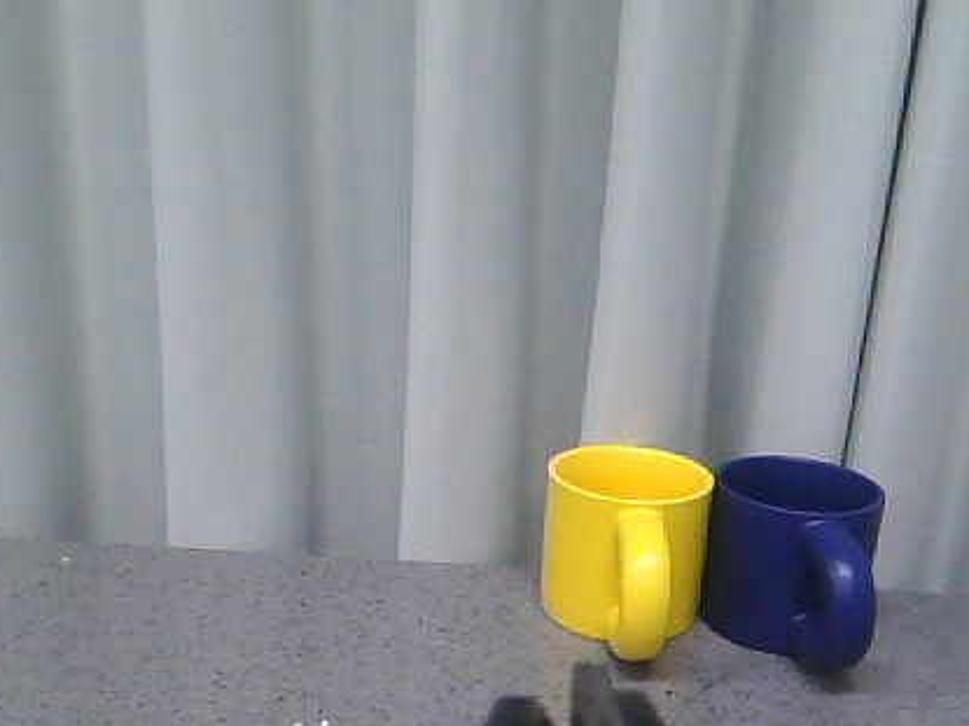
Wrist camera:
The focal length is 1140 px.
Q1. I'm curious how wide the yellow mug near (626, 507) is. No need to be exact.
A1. 8 centimetres

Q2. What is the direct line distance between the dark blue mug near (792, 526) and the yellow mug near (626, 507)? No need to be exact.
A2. 8 centimetres

